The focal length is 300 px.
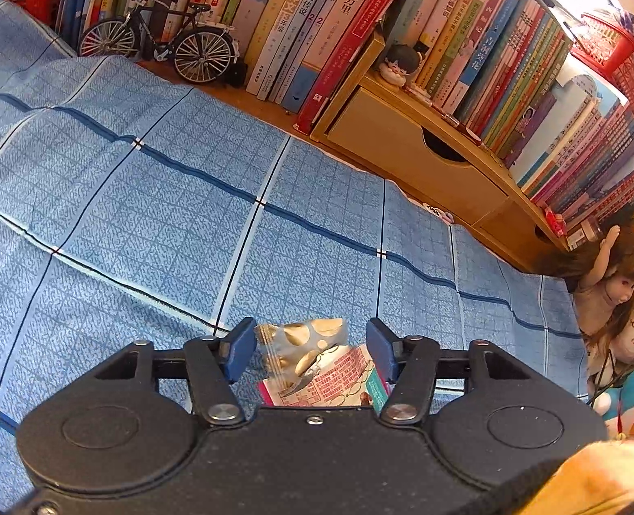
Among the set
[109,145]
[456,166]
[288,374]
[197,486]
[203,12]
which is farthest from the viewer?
[456,166]

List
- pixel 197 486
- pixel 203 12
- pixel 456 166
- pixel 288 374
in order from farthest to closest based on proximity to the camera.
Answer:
1. pixel 456 166
2. pixel 203 12
3. pixel 288 374
4. pixel 197 486

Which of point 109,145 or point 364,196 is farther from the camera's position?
point 364,196

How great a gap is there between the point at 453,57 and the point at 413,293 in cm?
26.7

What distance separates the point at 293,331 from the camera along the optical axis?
15.4cm

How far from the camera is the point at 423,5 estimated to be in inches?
8.56

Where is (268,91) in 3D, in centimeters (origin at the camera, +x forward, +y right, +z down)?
(30.2, -5.4, -18.7)

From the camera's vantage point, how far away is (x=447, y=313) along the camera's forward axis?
26.1 cm

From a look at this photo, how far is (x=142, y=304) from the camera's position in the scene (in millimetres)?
141

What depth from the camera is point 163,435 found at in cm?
4.7

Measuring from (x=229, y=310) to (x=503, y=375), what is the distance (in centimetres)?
14.7

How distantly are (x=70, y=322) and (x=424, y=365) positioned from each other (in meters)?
0.166

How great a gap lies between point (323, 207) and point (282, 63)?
171mm

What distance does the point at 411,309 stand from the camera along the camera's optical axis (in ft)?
0.780

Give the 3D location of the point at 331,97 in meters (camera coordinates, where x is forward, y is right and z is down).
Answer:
(0.278, 0.015, -0.162)

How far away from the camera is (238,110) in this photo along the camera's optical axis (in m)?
0.261

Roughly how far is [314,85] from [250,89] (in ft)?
0.272

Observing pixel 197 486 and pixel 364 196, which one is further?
pixel 364 196

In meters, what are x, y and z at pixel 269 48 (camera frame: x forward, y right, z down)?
(0.265, -0.050, -0.222)

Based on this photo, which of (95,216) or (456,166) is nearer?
(95,216)

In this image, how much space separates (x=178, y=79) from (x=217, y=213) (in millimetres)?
186

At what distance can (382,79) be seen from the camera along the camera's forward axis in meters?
0.259

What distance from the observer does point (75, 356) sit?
11.2 cm
